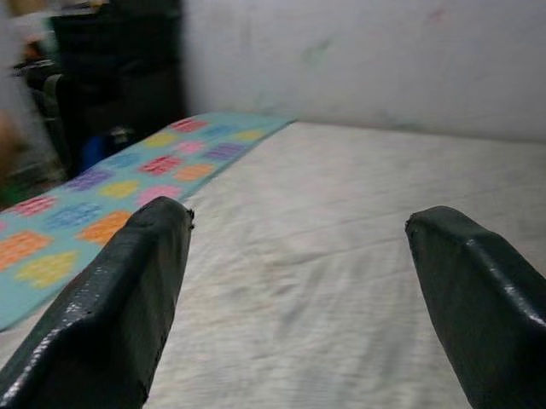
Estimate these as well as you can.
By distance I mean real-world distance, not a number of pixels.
What is the direct line distance between the spot at (25, 310) and the spot at (39, 204)?
19 inches.
Tell me how far into the scene the spot at (25, 310) sits, measured from the camera.
27 inches.
What depth would a depth sensor at the camera report for the spot at (339, 334)?
22 inches.
For this image, determine the depth of the spot at (39, 204).
42 inches.
For the spot at (490, 192) and the spot at (113, 272), whose distance to the camera is larger?
The spot at (490, 192).
